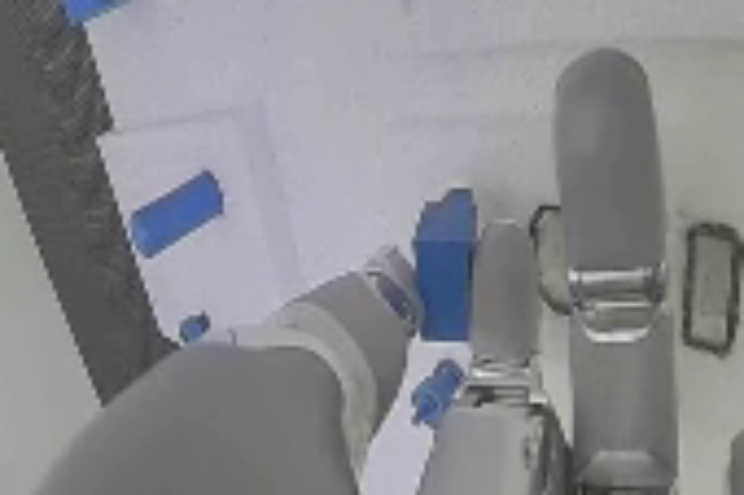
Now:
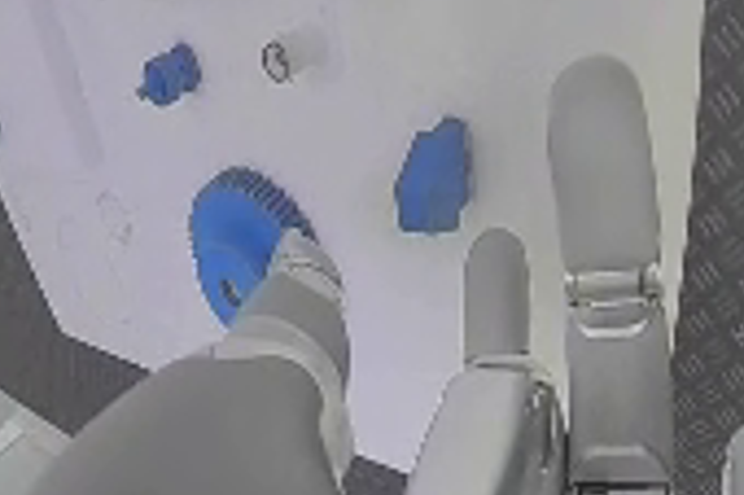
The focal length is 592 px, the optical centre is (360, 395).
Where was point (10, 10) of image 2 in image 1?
[247, 248]
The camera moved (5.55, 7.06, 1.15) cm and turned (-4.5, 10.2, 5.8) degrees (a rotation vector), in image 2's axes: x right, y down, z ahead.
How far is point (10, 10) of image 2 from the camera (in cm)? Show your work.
Same point in image 1: (247, 248)
Lens distortion: too large to triangulate
Depth by eye ≈ 20.2 cm
